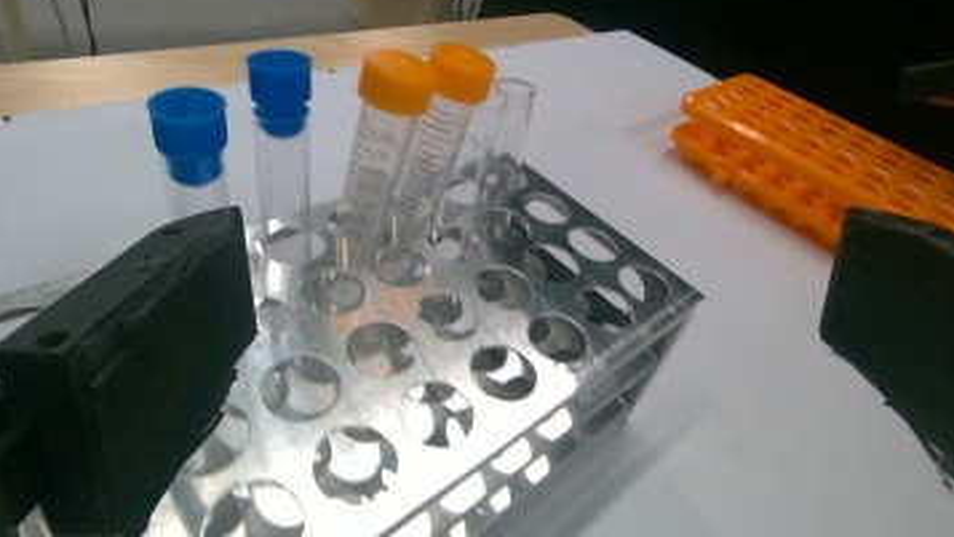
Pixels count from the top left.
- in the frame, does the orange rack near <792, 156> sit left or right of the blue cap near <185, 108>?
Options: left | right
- right
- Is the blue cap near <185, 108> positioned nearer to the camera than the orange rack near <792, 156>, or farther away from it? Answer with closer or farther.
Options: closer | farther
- closer
